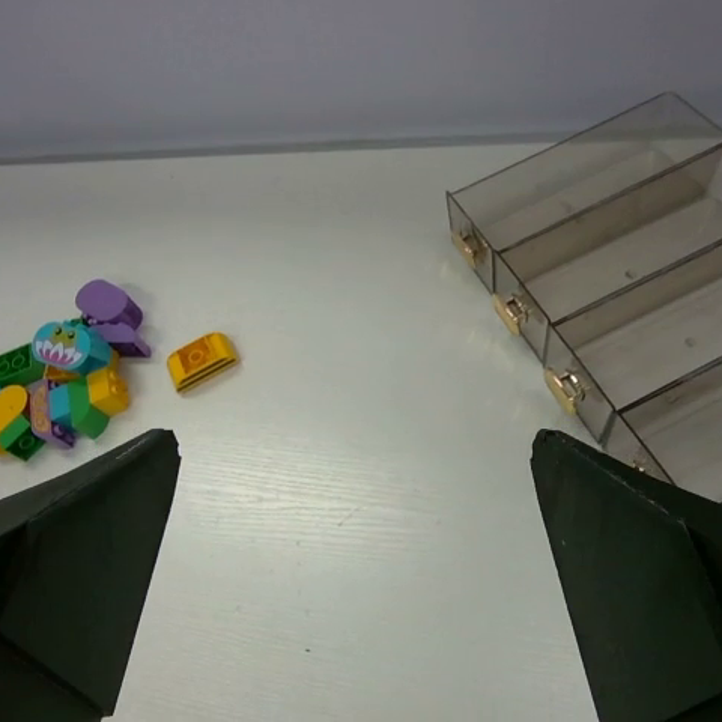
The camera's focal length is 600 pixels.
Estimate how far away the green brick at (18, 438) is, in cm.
53.7
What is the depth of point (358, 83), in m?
0.63
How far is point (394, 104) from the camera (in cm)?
64.2
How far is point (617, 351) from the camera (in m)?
0.48
